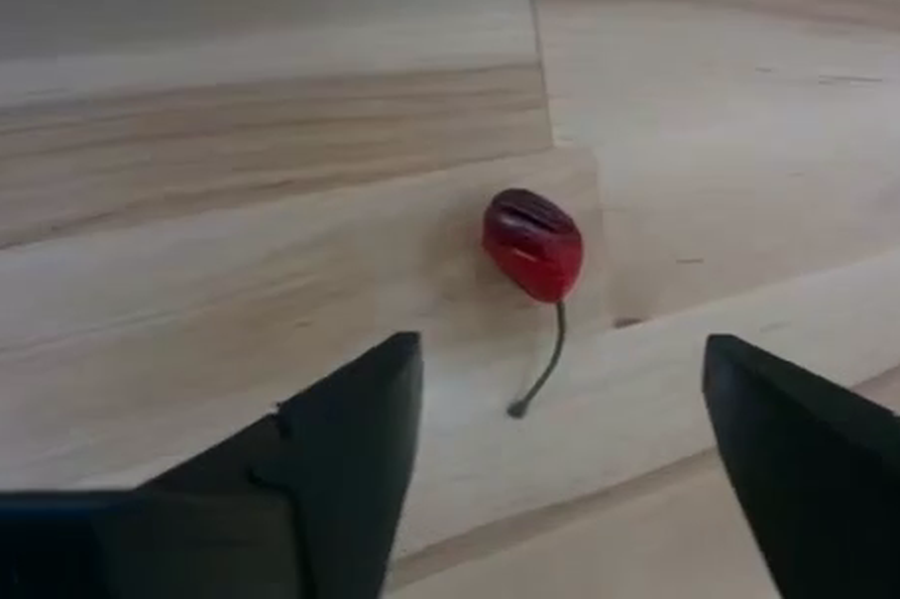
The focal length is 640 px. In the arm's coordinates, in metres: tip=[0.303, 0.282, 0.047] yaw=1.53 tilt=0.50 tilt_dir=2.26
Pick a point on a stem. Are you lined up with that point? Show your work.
Stem: at (516, 409)
Going straight down, the gripper lands at: (494, 332)
Offset right in the picture ≈ 0.006 m
Offset up in the picture ≈ -0.019 m
Picture right, in the arm's axes = (cos(yaw), sin(yaw)) = (cos(1.53), sin(1.53)) = (0.041, 0.999)
Picture up, in the arm's axes = (-sin(yaw), cos(yaw)) = (-0.999, 0.041)
Move = offset right * picture right + offset up * picture up = 0.006 * (0.041, 0.999) + (-0.019) * (-0.999, 0.041) = (0.019, 0.005) m
New position = tip + move = (0.303, 0.282) + (0.019, 0.005) = (0.322, 0.287) m
Distance to move = sqrt(0.019^2 + 0.005^2) = 0.01965 m
Lined up (within 0.02 m)? 0.01965 < 0.02, so yes
